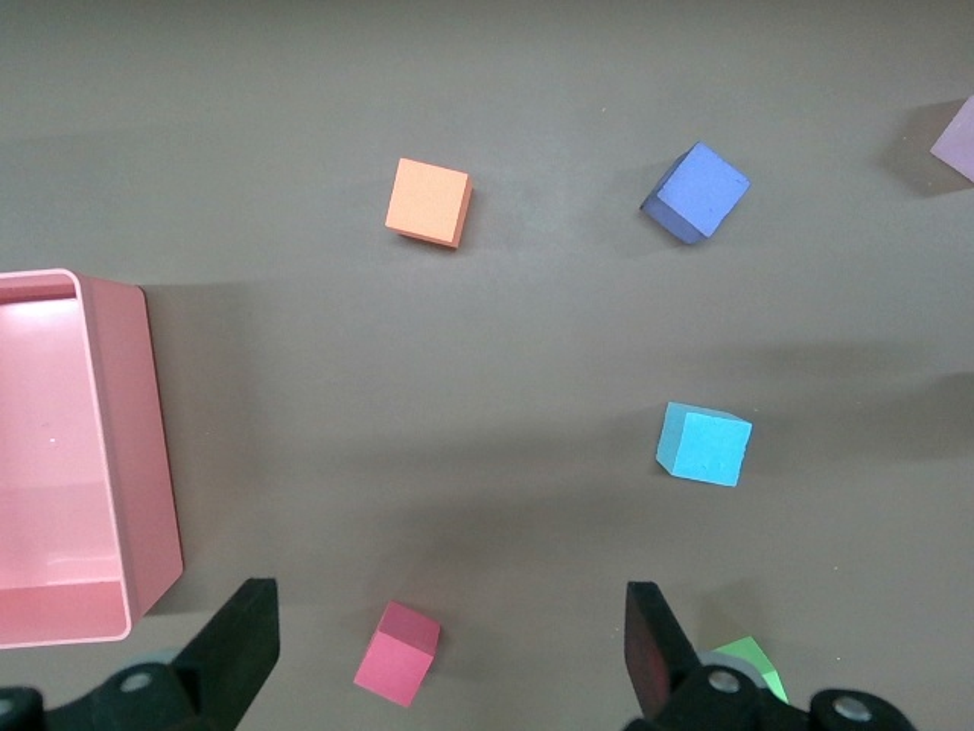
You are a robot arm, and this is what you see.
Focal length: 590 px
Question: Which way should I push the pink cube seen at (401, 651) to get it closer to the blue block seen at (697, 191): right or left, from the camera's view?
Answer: right

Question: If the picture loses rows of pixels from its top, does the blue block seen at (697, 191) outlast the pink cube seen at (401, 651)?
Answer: no

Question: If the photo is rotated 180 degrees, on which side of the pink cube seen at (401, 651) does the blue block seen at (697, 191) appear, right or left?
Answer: left

